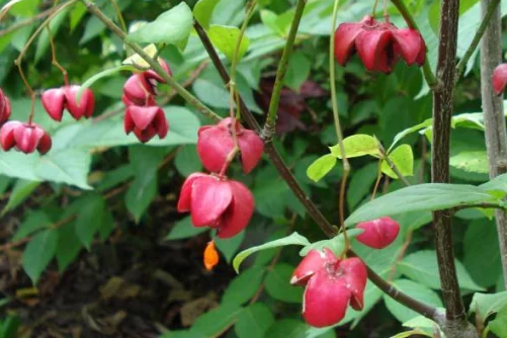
(1) narrower than 3cm, the pink flower-like fruit @ [329, 286]? Return JSON.
Solution: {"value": true}
(2) What is the length of the red fruit on thin stalk @ [378, 45] at its widest or tallest, whichever is longer (cm)? Return JSON.
Solution: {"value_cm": 1.8}
(3) What's the camera depth reading for the pink flower-like fruit @ [329, 286] (cm)? Return JSON.
Solution: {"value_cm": 19.3}
(4) In this picture, how far from the camera is the red fruit on thin stalk @ [378, 45] (cm)? Return JSON.
Solution: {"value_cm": 20.5}
